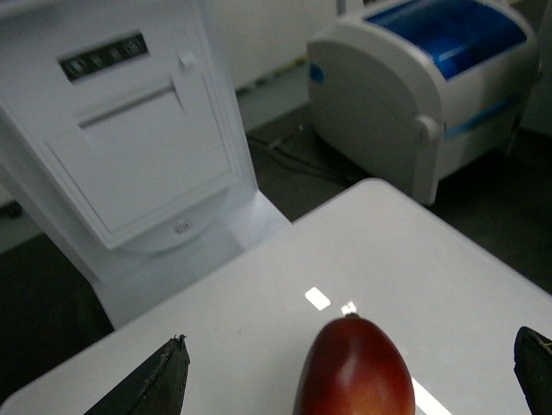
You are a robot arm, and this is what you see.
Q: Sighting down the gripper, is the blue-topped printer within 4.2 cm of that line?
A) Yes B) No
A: B
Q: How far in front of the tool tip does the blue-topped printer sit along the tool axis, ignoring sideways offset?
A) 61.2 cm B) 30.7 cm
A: B
